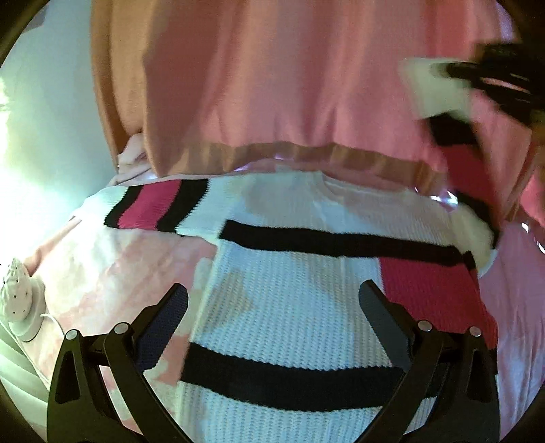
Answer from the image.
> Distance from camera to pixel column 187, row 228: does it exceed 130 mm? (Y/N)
Y
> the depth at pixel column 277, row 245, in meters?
Roughly 0.269 m.
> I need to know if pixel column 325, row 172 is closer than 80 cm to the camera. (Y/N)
Y
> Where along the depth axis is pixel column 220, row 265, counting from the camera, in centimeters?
Approximately 23.9 cm.
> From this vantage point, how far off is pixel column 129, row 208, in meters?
0.324 m or so.
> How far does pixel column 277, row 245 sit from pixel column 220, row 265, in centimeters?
7.7 cm
